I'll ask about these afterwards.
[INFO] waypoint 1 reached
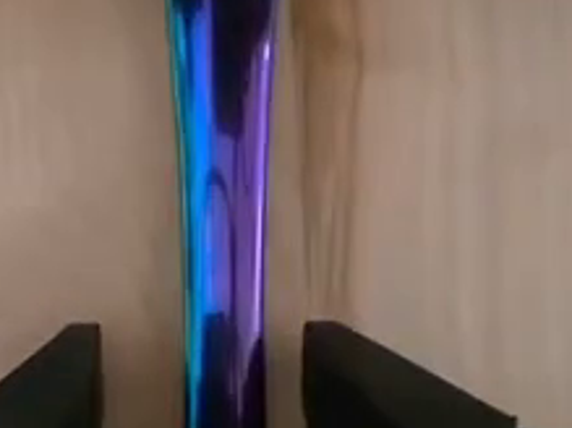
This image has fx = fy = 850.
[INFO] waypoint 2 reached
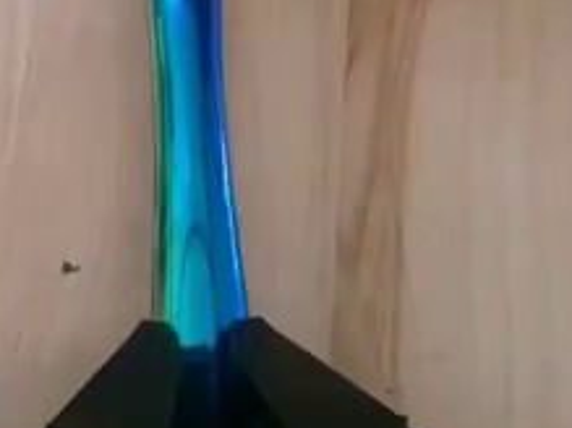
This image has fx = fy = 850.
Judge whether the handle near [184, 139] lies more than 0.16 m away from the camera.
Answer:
No.
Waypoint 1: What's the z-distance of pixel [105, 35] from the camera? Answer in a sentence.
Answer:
That's 0.113 m.
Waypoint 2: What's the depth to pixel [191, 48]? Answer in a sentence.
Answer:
Its depth is about 0.091 m.
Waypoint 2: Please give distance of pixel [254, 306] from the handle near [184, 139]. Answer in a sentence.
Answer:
I'd say 0.019 m.
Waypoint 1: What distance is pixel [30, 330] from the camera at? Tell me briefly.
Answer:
Around 0.102 m.
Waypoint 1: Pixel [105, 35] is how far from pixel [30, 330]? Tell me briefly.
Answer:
Around 0.041 m.
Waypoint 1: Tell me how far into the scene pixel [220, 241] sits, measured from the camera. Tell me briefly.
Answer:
About 0.105 m from the camera.
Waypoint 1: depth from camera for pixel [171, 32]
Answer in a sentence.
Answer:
I'd estimate 0.113 m.
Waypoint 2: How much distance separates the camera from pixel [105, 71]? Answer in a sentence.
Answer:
That's 0.092 m.
